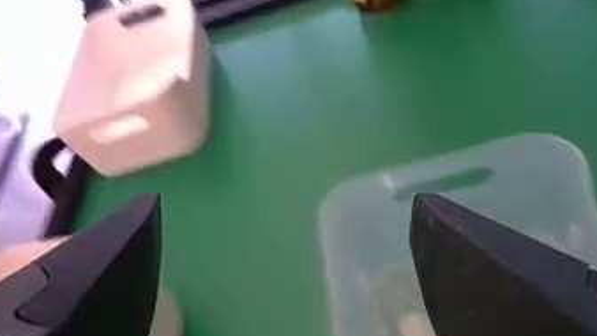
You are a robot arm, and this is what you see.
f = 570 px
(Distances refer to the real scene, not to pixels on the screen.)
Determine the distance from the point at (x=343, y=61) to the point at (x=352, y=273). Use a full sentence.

Measured point to point, the point at (x=343, y=61) and the point at (x=352, y=273) are 25.6 centimeters apart.

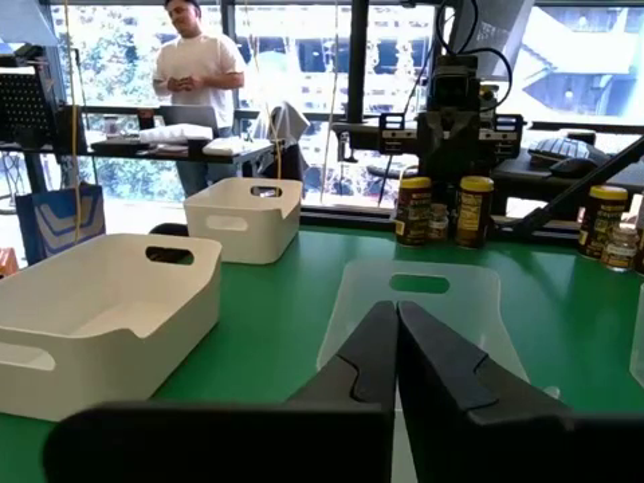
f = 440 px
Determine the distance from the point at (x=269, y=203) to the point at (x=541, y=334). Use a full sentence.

Measured point to point, the point at (x=269, y=203) and the point at (x=541, y=334) are 47.6 centimeters apart.

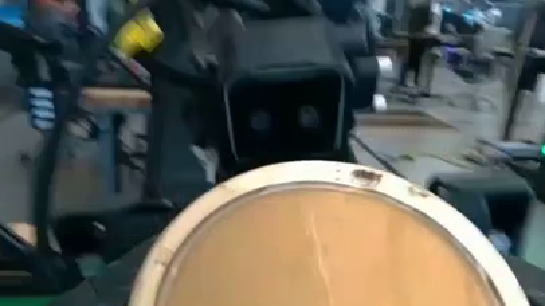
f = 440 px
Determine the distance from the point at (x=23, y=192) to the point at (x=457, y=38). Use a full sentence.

Measured point to point, the point at (x=23, y=192) and the point at (x=457, y=38) are 447.1 centimeters apart.

